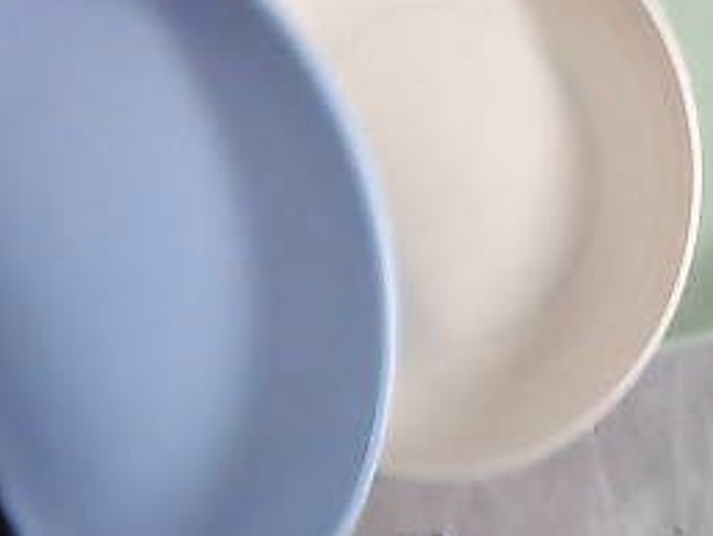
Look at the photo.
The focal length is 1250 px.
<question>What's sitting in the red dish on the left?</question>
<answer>The dish on the left is blue, not red, and nothing can be seen in it.</answer>
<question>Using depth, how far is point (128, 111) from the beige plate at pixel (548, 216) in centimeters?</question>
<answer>14.5</answer>
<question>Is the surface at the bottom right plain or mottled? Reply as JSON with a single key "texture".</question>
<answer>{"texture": "mottled"}</answer>
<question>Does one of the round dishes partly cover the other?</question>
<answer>Yes, it does.</answer>
